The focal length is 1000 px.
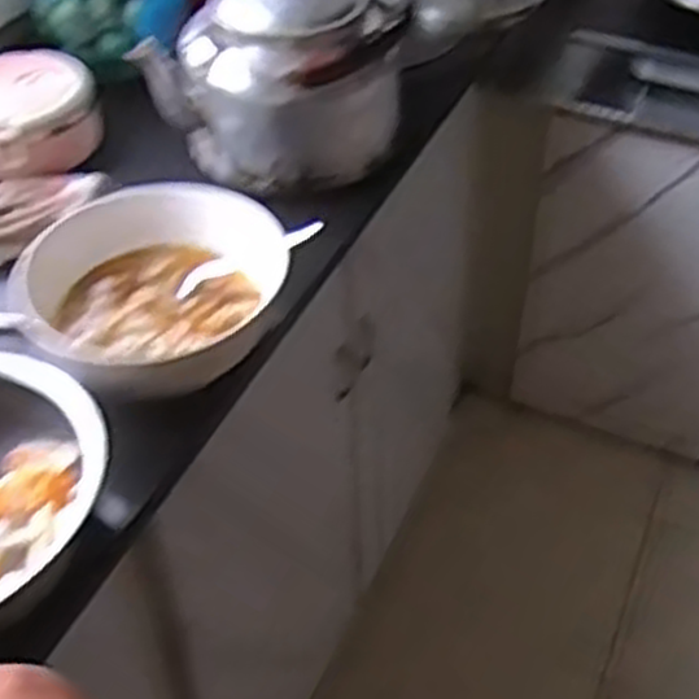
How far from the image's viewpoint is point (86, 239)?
84.6 centimetres

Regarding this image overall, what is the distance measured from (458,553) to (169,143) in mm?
805

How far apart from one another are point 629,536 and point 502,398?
1.090ft

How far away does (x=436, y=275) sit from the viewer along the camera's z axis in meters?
1.250

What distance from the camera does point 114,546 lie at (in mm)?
721

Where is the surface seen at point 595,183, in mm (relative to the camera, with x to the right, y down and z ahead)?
(359, -242, 1424)

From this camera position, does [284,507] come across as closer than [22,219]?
No

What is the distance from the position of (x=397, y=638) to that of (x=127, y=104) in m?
0.851

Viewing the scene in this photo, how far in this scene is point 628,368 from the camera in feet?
5.383

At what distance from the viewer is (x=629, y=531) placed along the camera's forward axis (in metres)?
1.638

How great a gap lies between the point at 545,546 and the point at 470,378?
336 mm

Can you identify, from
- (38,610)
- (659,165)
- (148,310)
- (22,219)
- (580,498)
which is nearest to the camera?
(38,610)

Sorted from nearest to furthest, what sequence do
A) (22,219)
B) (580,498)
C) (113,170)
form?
(22,219)
(113,170)
(580,498)

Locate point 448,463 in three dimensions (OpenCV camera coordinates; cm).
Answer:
(16.8, 19.0, 168.9)

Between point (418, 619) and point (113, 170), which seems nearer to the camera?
point (113, 170)

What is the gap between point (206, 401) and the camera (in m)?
0.822

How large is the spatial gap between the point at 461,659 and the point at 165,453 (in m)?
0.837

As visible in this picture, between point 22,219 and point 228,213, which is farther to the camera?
point 22,219

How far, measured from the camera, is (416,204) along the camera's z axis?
3.747ft

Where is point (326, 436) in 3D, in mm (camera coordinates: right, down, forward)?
(-25, 97, 1146)

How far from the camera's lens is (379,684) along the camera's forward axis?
1436mm

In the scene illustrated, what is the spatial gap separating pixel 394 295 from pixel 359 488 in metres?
0.281

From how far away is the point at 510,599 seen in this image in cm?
153.5
